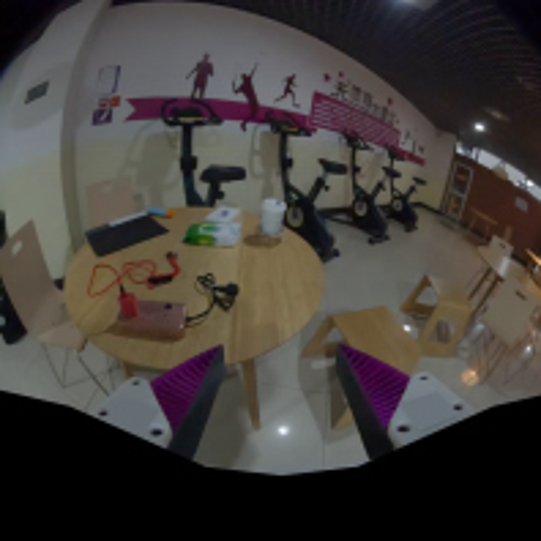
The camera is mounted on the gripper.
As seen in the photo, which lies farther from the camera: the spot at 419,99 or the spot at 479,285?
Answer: The spot at 419,99
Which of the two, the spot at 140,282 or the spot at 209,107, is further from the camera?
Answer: The spot at 209,107
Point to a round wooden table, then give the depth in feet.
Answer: 250,304, 2.0 feet
